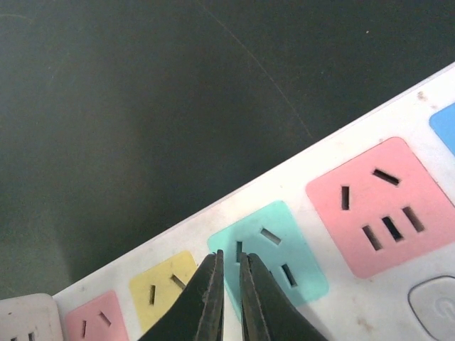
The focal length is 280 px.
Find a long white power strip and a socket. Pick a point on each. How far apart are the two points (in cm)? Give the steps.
Long white power strip: at (359, 229), depth ≈ 9.3 cm
Socket: at (386, 214), depth ≈ 9.1 cm
Difference in the image plane ≈ 0.9 cm
Depth difference = 9.3 - 9.1 = 0.2 cm
Total distance = sqrt(difference in the image plane^2 + depth difference^2) = sqrt(0.9^2 + 0.2^2) = 0.9 cm
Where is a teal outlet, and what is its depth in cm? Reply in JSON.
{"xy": [269, 234], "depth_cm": 10.6}
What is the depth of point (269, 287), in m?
0.066
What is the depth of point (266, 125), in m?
0.135
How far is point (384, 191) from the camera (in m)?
0.093
